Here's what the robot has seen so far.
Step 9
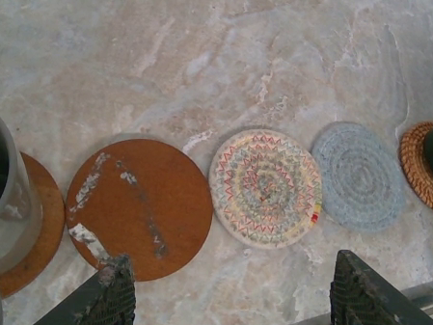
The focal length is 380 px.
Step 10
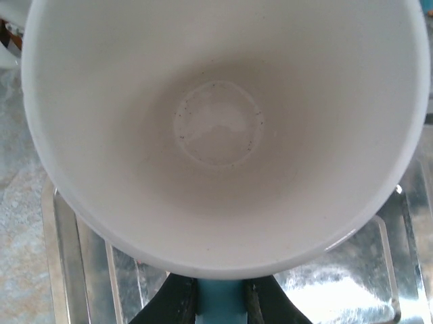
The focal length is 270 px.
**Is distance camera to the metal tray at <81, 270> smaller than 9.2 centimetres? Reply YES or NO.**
NO

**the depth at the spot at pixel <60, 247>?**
approximately 20.5 centimetres

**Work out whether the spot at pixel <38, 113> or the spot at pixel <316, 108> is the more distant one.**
the spot at pixel <316, 108>

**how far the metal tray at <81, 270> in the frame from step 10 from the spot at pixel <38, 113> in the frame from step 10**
approximately 18.8 centimetres

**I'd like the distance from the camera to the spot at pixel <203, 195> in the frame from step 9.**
approximately 30.7 centimetres

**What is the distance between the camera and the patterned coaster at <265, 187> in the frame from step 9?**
approximately 33.0 centimetres

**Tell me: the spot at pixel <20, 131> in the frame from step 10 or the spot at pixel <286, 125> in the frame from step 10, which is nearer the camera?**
the spot at pixel <286, 125> in the frame from step 10

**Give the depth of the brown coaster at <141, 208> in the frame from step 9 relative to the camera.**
approximately 29.0 centimetres

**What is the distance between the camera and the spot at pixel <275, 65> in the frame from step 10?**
approximately 10.7 centimetres

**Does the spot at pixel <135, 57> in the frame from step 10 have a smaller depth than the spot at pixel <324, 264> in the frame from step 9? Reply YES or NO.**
YES

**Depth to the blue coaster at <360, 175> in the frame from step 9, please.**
approximately 36.3 centimetres

